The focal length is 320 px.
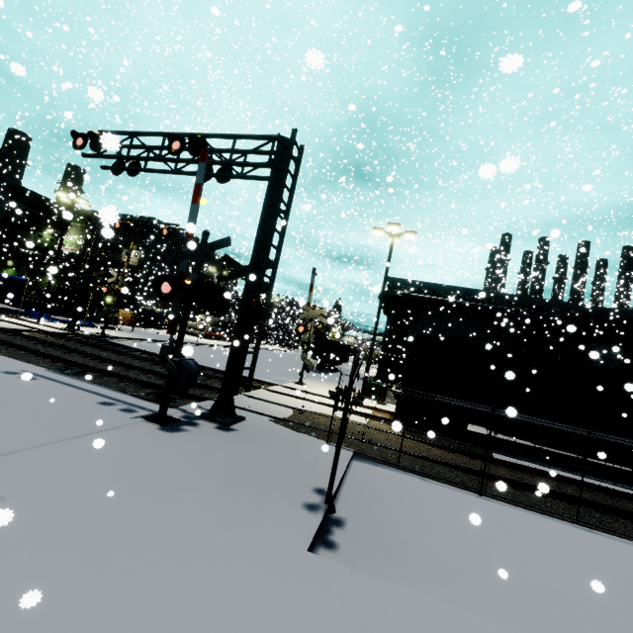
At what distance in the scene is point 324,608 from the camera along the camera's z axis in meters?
3.41

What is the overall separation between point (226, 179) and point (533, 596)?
13.2m

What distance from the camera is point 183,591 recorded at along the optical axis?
3.26m

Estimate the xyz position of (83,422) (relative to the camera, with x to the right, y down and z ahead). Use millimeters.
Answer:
(-5672, 2589, 7707)

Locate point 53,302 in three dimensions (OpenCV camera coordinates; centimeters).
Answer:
(-2961, -162, 3569)

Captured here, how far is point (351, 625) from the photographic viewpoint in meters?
3.28

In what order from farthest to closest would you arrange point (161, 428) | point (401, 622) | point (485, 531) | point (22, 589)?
point (161, 428), point (485, 531), point (401, 622), point (22, 589)

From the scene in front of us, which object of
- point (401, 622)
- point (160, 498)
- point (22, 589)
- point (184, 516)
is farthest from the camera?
point (160, 498)

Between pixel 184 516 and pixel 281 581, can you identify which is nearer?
pixel 281 581

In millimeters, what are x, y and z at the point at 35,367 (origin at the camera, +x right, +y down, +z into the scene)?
(-10544, 1909, 11859)

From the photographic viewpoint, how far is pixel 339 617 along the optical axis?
3.35 meters

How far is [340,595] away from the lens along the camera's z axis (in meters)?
3.63

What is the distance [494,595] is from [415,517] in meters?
1.72

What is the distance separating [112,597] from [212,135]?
1139cm

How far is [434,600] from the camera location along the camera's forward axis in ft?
12.6

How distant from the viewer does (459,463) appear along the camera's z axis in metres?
9.91

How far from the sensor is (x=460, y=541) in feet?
19.2

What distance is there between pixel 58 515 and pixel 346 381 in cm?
2473

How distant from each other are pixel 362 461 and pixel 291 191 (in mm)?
8501

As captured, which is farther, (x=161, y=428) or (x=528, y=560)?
(x=161, y=428)

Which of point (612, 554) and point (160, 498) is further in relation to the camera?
point (612, 554)

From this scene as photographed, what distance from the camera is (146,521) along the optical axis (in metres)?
4.21

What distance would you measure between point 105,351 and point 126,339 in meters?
8.81
